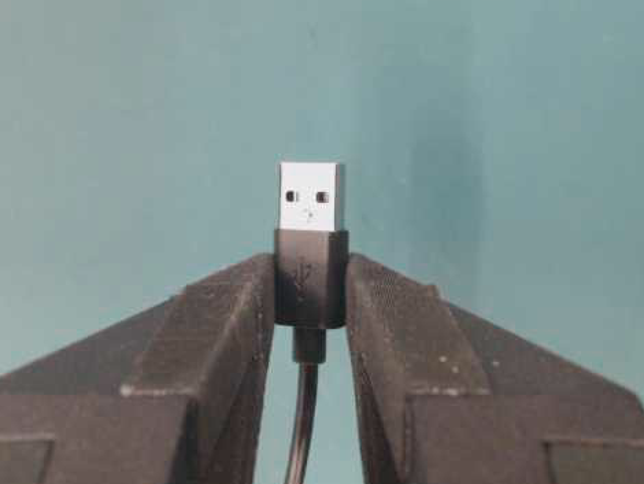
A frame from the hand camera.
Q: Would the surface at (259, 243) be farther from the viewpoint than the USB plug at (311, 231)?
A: Yes.
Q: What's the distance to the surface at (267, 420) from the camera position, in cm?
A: 21.2 centimetres.
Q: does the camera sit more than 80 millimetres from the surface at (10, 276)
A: Yes.
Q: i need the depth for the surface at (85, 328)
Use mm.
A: 205 millimetres.
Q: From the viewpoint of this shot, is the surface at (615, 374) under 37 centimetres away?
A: Yes.
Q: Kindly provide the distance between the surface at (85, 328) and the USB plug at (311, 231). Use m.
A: 0.074 metres.
